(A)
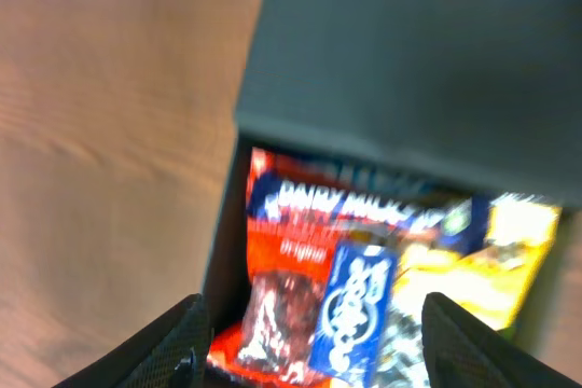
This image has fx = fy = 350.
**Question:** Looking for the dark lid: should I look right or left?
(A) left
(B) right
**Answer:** (B)

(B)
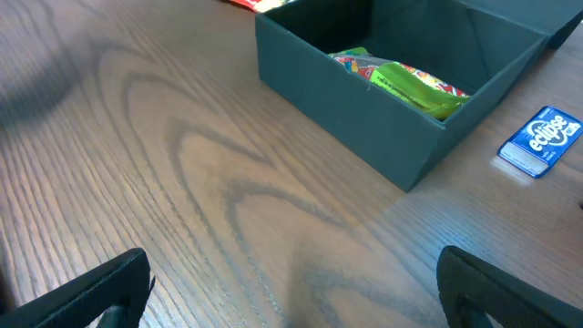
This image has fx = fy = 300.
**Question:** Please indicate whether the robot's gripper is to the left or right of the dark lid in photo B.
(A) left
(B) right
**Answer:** (A)

